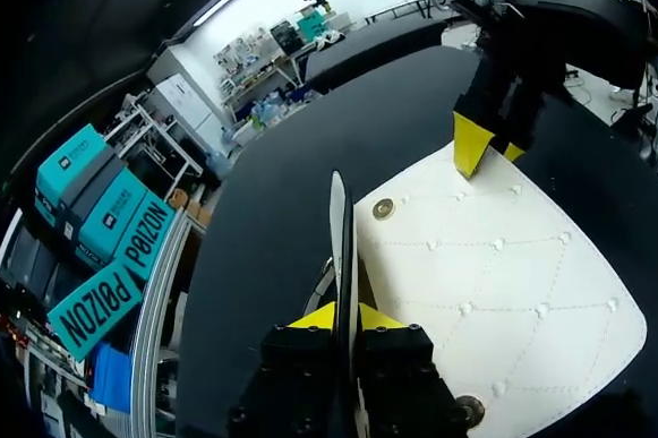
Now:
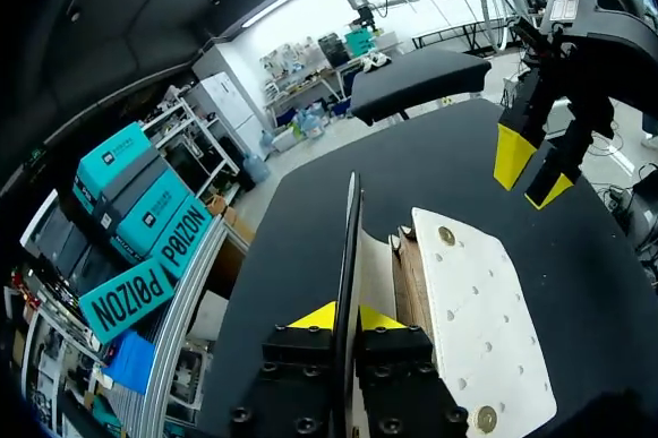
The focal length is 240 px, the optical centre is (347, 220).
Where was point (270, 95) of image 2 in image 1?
[226, 91]
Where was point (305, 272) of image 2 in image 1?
[264, 233]
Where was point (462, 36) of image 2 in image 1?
[416, 12]
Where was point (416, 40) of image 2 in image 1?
[369, 19]
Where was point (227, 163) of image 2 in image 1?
[190, 165]
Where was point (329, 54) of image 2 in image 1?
[282, 43]
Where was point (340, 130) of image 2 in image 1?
hidden
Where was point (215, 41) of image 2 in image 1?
[168, 43]
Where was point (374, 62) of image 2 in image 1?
[327, 40]
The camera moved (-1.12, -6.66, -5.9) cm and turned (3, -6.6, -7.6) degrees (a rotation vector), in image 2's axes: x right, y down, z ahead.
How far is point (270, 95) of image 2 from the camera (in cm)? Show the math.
Match in image 1: (226, 91)
Lens distortion: too large to triangulate
Depth by eye ~ 444.5 cm
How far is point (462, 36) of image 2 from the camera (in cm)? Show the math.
Match in image 1: (416, 12)
Lens distortion: too large to triangulate
Depth by eye ~ 326.5 cm
